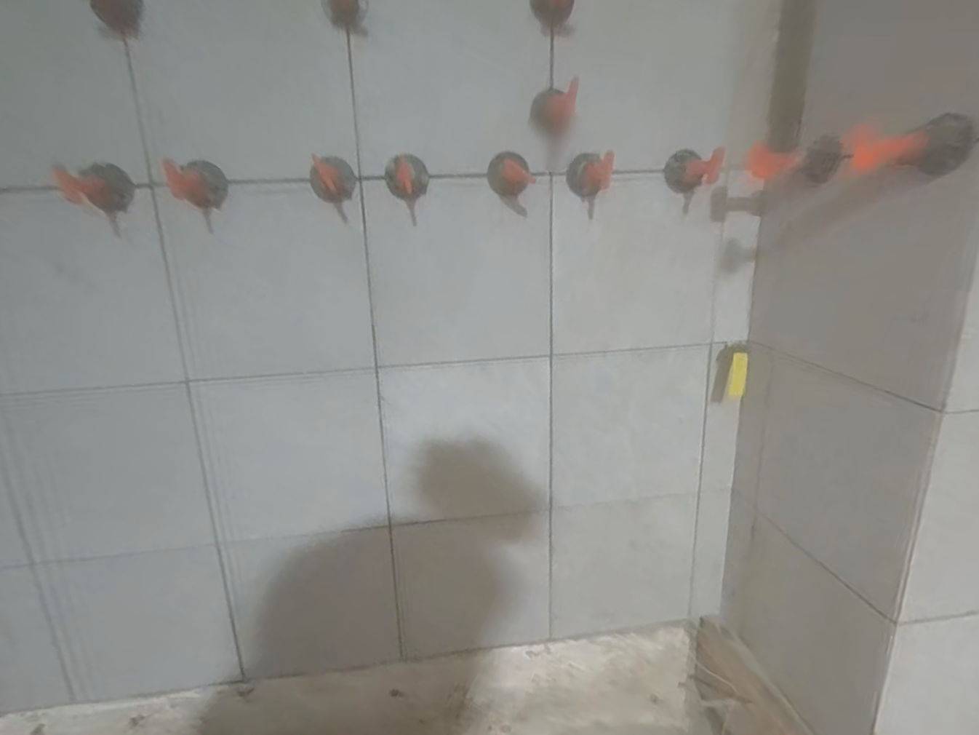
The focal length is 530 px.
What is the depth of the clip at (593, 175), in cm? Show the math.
Edge pixels: (565, 173), (612, 173)
Real size ≈ 3.5 cm
Size in the image = 612 - 565 = 47 px
Distance from the camera = focal length × real size / size in the image = 530 × 3.5 / 47 = 39.5 cm
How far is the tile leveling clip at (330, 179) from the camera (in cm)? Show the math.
Edge pixels: (332, 155), (332, 203)
Real size ≈ 3.4 cm
Size in the image = 203 - 155 = 48 px
Distance from the camera = focal length × real size / size in the image = 530 × 3.4 / 48 = 37.5 cm
